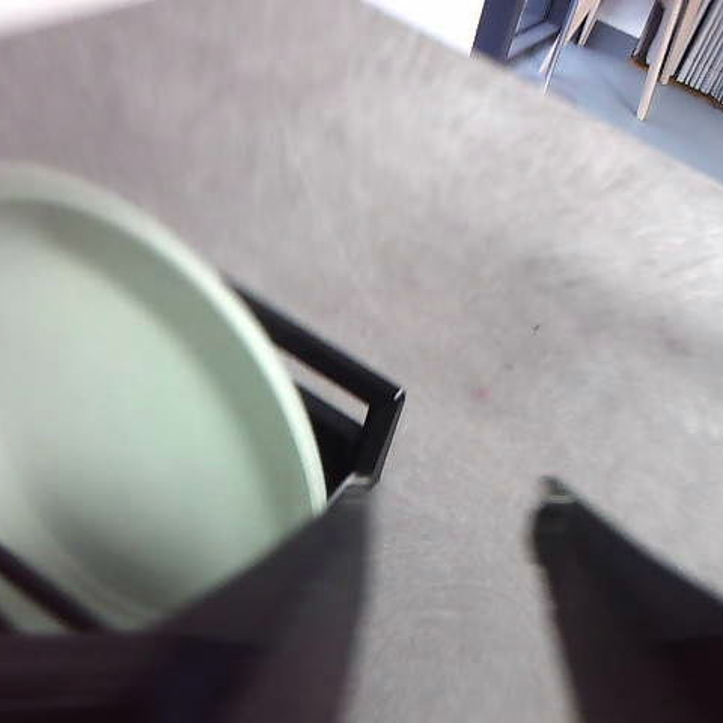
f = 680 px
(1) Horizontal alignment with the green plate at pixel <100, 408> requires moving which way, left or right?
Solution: Left.
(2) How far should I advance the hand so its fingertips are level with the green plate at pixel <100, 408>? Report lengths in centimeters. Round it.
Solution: 14 cm.
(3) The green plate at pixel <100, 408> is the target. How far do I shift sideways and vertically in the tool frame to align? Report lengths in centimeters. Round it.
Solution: Left by 14 cm; down by 4 cm.
